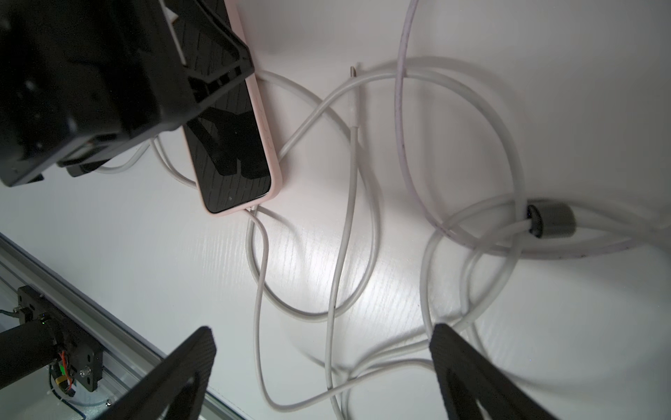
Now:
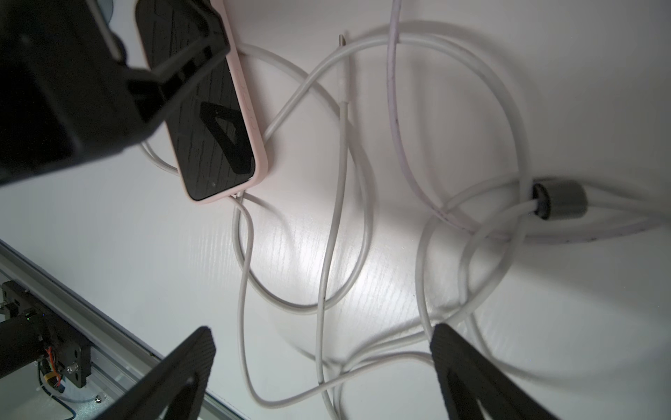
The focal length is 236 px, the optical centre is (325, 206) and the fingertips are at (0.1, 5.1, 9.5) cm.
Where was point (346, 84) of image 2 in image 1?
[357, 111]
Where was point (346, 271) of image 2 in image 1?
[354, 281]
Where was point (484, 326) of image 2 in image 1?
[484, 335]
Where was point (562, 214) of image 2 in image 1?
[554, 234]
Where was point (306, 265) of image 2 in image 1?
[316, 275]
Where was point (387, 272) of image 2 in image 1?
[393, 283]
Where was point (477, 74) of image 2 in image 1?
[475, 106]
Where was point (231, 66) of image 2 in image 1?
[250, 89]
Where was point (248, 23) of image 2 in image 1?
[268, 53]
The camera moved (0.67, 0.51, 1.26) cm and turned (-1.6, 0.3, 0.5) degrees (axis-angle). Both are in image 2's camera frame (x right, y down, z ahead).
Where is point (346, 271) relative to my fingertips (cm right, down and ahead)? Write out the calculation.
Match in image 1: (354, 281)
Lens distortion: small
With the camera's turn undone = (354, 281) rotated by (1.6, -0.3, -0.5) degrees = (353, 274)
Parallax in x = 353 - 346 = 7 px, too small to triangulate
Depth ≈ 16.4 cm
Right of the camera ≈ 1.5 cm
Down from the camera ≈ 4.2 cm
From the fingertips = (right, down, depth) - fingertips = (1.5, 4.2, 16.4) - (0.1, 5.1, 9.5) = (1.4, -0.9, 6.9) cm
Between the fingers? no
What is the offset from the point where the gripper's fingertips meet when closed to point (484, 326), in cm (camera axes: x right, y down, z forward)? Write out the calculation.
Match in image 1: (484, 335)
Lens distortion: small
With the camera's turn undone = (484, 335) rotated by (1.6, -0.3, -0.5) degrees = (481, 325)
Parallax in x = 481 - 484 = -3 px, too small to triangulate
Depth ≈ 13.8 cm
Right of the camera ≈ 9.3 cm
Down from the camera ≈ 6.6 cm
From the fingertips = (right, down, depth) - fingertips = (9.3, 6.6, 13.8) - (0.1, 5.1, 9.5) = (9.2, 1.5, 4.3) cm
Between the fingers? no
